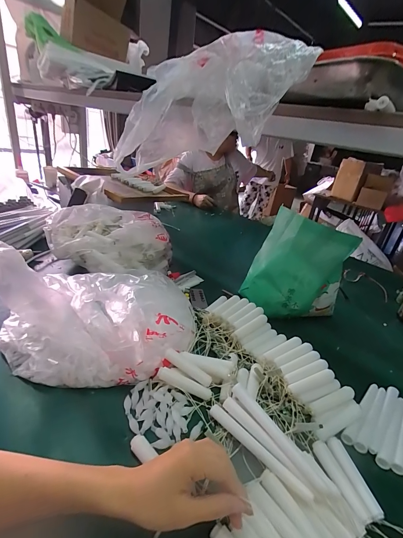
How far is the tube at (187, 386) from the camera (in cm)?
43.6
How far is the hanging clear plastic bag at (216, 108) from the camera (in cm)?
45.9
